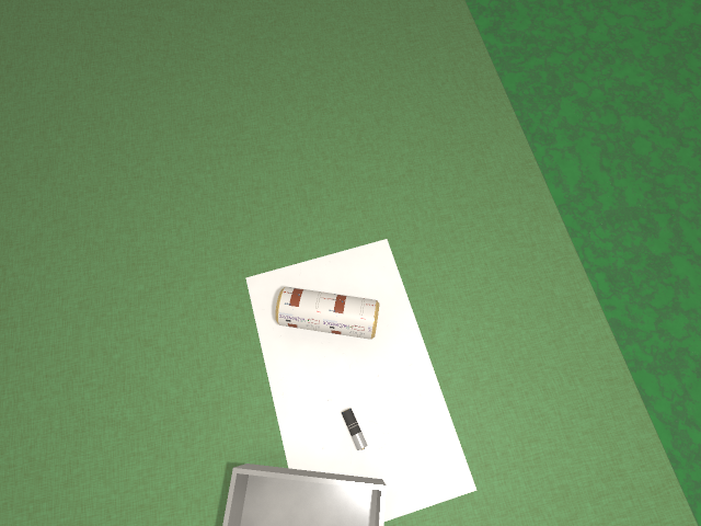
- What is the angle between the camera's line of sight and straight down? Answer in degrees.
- Roughly 21 deg.
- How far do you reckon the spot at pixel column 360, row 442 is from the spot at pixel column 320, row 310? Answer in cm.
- Roughly 17 cm.
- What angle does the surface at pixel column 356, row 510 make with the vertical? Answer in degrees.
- Roughly 90 deg.
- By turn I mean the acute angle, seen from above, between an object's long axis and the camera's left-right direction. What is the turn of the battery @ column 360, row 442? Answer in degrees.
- Roughly 65 deg.
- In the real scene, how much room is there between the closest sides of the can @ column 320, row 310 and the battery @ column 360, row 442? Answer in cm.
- Roughly 9 cm.
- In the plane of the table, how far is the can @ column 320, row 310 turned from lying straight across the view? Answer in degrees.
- Roughly 9 deg.
